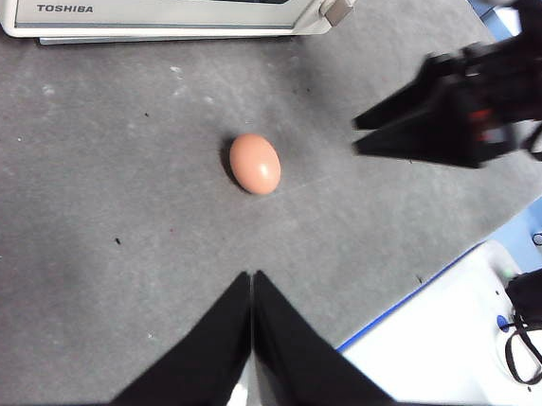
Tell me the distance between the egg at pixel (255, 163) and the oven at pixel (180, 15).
Just about 5.9 inches.

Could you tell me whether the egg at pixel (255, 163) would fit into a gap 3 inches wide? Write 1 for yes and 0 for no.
1

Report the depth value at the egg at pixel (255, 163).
14.9 inches, roughly.

